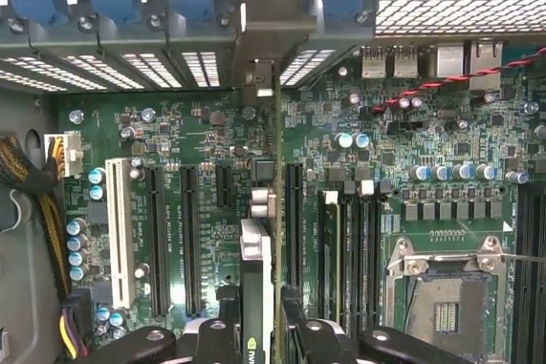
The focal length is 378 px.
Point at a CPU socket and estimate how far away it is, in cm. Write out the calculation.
Position in the image: (446, 305)
Edge pixels: (383, 306), (505, 303)
Span in the image = √((505 - 383)² + (306 - 303)²) = 122 px
Physical span ≈ 7.7 cm
Depth = focal length · physical span / span in the image = 378 · 7.7 / 122 = 23.9 cm
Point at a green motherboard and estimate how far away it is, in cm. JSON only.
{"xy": [203, 138], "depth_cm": 22.1}
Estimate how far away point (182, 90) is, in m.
0.218
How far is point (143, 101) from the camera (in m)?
0.218
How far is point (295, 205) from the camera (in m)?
0.222
